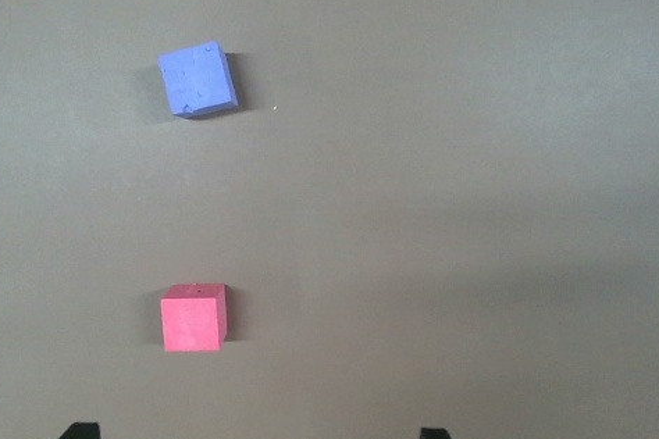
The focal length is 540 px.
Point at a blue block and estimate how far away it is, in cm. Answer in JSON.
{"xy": [196, 74], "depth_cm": 52.9}
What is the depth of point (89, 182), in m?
0.61
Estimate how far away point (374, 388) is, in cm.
64.5
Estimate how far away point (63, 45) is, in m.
0.58
